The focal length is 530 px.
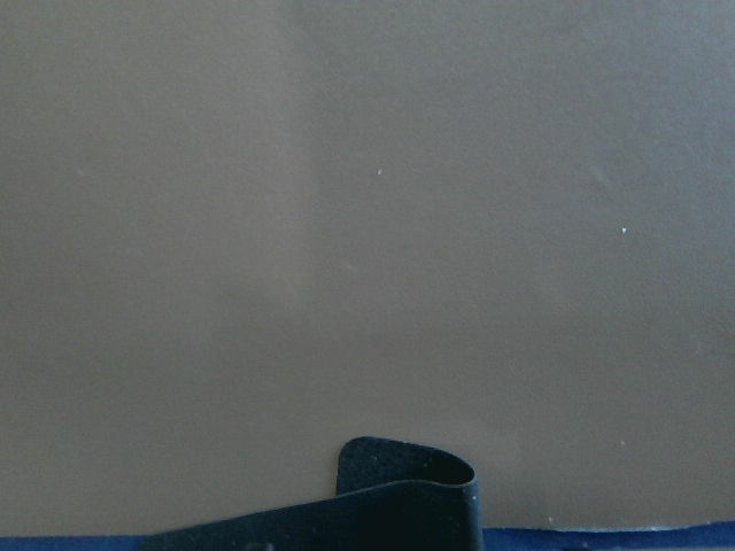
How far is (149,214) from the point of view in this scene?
206mm

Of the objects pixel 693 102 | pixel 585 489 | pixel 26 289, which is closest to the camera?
pixel 693 102

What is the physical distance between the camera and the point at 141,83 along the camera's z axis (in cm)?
20.0

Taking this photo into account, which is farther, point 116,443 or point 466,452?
point 116,443

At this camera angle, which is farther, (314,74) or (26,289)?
(26,289)

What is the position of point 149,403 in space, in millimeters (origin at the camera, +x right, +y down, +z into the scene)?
(-89, 53, 217)

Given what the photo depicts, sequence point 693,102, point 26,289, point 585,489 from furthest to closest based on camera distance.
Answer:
point 26,289 → point 585,489 → point 693,102

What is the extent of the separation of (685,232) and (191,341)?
0.185m

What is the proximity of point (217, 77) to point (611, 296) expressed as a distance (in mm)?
162

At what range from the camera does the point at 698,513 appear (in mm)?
191

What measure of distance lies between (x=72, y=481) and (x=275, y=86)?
186 mm

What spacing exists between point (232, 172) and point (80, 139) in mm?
63

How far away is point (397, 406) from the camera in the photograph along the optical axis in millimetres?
202

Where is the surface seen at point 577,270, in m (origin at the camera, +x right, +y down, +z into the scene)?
(0.073, -0.001, 0.186)

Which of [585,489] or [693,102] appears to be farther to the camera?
[585,489]

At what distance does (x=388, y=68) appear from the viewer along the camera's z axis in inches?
7.35

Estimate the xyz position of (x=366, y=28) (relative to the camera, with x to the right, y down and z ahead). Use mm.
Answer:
(-1, -86, 186)

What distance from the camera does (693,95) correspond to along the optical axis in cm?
17.4

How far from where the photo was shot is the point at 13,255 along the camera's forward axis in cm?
21.7

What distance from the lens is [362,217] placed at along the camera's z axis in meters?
0.195

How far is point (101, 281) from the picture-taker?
213 mm

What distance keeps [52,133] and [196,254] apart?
0.245ft

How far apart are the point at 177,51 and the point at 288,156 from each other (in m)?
0.057
